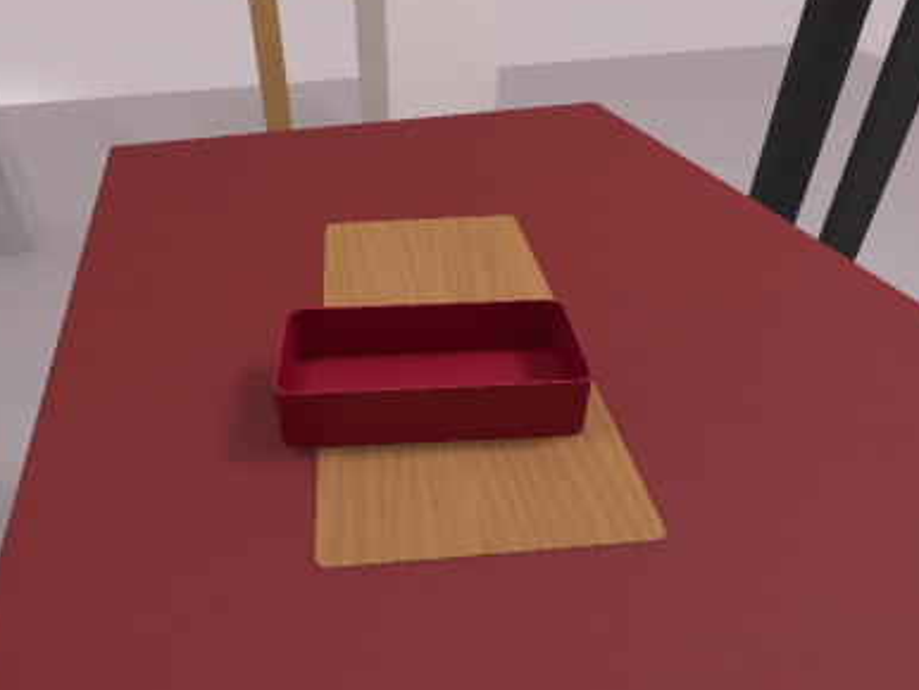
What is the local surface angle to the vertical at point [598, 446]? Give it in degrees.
around 90 deg
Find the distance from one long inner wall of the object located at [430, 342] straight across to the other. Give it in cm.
around 10.3 centimetres
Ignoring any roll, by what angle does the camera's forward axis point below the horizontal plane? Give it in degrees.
around 35 deg
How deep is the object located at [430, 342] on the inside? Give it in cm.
around 4.7 centimetres
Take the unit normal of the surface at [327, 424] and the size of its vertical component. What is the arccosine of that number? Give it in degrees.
around 90 deg
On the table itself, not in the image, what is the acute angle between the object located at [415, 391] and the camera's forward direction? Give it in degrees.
around 83 deg
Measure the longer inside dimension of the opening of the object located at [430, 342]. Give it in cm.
around 21.5 centimetres
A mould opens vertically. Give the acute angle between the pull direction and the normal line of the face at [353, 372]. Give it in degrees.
around 0 deg
